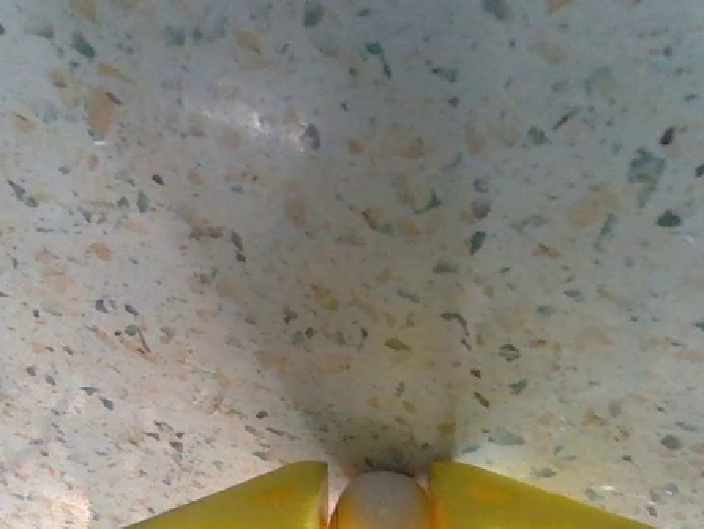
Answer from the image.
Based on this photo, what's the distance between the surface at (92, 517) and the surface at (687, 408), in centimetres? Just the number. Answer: 11.0
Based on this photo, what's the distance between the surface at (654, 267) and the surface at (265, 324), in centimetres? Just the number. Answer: 4.7
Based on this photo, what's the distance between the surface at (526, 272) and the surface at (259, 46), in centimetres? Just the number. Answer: 3.7
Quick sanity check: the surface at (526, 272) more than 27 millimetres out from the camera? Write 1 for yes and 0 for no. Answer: 1
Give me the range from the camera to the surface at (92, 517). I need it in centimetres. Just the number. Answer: 12.4
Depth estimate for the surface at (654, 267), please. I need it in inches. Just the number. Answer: 2.5
